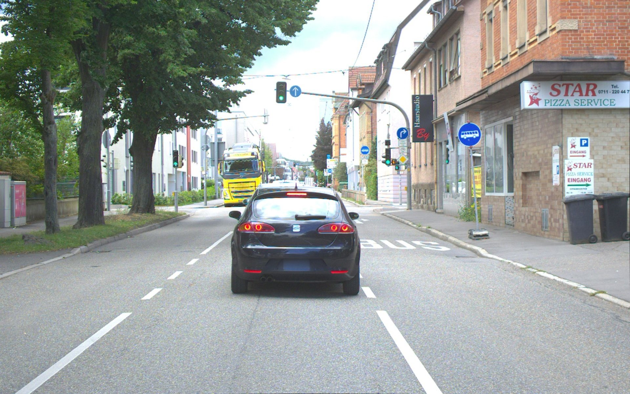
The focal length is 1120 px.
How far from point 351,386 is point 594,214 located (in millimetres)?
16980

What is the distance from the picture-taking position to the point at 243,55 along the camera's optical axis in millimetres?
49637

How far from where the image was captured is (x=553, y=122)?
27.0 meters

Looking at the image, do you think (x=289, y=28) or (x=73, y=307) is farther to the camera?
(x=289, y=28)

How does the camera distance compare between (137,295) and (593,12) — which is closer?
(137,295)

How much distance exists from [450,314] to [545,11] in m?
16.4

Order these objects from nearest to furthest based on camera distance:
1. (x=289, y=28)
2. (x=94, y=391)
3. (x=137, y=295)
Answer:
(x=94, y=391), (x=137, y=295), (x=289, y=28)

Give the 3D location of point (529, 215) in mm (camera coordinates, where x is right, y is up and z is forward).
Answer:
(5784, -591, 30097)

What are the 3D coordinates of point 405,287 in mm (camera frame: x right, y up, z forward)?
(1358, -1374, 16488)

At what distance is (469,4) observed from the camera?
44.7 meters

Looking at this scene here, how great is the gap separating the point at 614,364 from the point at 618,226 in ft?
49.5

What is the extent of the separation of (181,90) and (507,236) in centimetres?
1725

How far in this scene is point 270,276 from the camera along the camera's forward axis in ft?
46.7

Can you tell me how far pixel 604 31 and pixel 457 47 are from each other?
61.7 ft

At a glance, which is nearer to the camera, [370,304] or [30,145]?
[370,304]

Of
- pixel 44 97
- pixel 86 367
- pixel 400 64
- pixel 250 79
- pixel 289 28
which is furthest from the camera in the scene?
pixel 400 64

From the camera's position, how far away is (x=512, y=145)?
32.2 m

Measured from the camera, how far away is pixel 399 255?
2388cm

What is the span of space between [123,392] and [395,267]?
12.7m

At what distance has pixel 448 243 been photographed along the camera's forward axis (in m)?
29.5

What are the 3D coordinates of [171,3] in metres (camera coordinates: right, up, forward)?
(-4.39, 5.86, 35.00)

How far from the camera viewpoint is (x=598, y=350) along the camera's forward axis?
1058cm

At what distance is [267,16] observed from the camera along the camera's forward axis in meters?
41.4
